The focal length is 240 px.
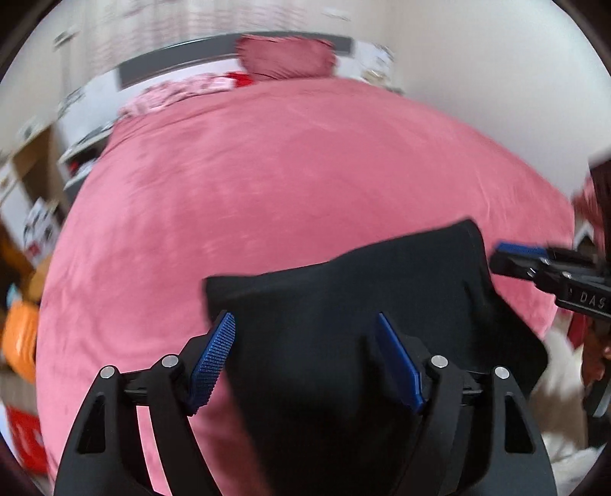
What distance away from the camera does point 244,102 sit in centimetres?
75.3

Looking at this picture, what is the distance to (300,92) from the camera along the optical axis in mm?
868

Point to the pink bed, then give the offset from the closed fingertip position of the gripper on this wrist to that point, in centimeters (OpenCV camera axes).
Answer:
(267, 183), offset (-6.0, -14.8, 22.5)

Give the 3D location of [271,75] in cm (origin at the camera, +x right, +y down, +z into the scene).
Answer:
(-23.4, -122.1, 123.8)

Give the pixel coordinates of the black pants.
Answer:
[344,305]

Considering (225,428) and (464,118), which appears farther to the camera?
(464,118)

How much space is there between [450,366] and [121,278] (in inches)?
13.32

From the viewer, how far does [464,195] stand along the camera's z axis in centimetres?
37.4

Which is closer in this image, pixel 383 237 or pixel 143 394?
pixel 143 394

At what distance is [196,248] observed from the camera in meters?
0.270

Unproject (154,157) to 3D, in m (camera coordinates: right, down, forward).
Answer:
(-0.367, -0.239, 0.449)

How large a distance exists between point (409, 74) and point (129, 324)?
2.422 metres

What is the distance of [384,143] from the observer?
491 mm

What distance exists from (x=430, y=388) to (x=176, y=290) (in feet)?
0.824

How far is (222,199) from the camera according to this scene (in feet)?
1.081

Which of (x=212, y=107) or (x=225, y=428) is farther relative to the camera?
(x=212, y=107)

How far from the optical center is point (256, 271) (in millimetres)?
253

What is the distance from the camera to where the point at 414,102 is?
0.954 m

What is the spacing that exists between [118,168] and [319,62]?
5.135 ft
